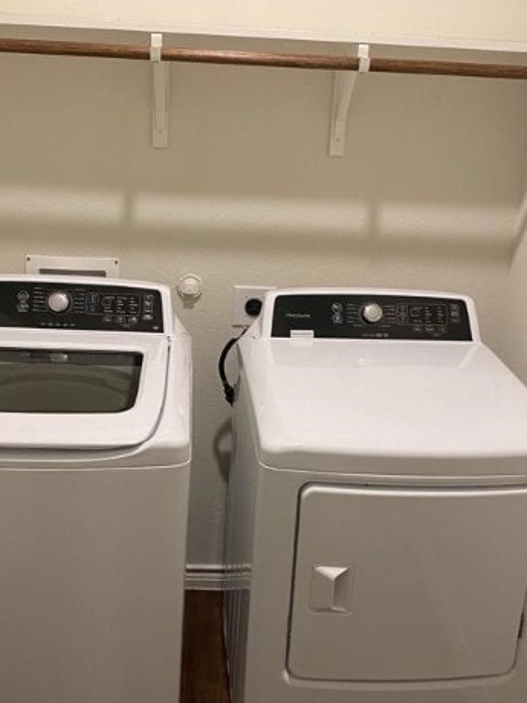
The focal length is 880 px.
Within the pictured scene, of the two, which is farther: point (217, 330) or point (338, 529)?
point (217, 330)

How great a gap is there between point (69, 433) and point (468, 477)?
709 mm

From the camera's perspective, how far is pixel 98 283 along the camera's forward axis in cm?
201

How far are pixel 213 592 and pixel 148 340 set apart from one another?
938 millimetres

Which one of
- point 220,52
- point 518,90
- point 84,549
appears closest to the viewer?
point 84,549

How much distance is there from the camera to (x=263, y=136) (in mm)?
2180

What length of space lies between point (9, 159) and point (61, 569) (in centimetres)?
106

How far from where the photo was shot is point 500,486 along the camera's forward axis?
1.62m

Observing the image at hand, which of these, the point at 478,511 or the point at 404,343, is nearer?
the point at 478,511

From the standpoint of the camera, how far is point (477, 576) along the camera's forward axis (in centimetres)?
167

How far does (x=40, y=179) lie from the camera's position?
217 centimetres

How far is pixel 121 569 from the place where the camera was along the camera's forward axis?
1.60m

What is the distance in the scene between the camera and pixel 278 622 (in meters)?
1.68

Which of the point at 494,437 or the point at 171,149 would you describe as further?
the point at 171,149

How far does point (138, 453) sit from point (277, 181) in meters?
0.95

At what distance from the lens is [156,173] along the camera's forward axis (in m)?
2.18

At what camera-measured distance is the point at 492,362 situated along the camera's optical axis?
199 cm

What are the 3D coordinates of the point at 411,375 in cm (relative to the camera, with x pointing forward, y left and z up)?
(189, -32, -5)

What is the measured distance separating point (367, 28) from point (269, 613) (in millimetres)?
1363

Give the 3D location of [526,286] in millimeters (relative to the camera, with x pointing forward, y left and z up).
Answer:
(2196, -648, 161)

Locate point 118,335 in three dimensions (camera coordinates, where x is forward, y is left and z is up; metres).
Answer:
(1.96, 0.32, 0.04)

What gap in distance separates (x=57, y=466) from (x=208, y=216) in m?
0.92

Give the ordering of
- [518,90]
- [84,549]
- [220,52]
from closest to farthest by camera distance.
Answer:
[84,549], [220,52], [518,90]
